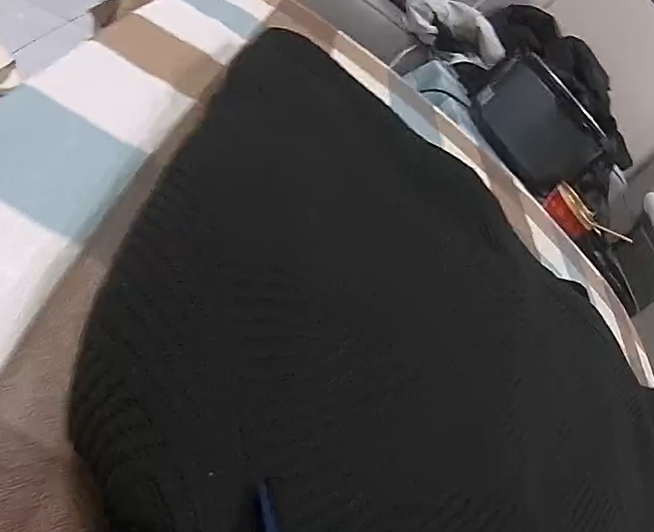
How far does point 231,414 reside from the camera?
0.138 meters

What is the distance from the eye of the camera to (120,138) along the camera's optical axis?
0.225 meters

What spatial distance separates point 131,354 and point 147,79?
0.639 ft

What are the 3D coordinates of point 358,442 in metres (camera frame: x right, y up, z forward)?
(0.011, -0.056, 0.169)

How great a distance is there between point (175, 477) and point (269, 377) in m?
0.050

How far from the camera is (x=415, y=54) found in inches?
64.10

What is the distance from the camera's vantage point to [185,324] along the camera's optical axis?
147mm

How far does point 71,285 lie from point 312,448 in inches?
3.65

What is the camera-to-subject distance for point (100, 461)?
111 mm

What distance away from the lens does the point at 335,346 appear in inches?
7.37

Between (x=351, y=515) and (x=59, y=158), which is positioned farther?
(x=59, y=158)

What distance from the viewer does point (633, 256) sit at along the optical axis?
2.547 metres

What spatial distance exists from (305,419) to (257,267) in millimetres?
54

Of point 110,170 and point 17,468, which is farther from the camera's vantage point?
point 110,170

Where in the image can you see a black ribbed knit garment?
[350, 326]

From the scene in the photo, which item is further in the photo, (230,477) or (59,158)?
(59,158)

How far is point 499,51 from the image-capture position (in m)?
1.632

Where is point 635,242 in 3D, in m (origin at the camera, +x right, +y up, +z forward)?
(1.675, 0.192, 2.590)
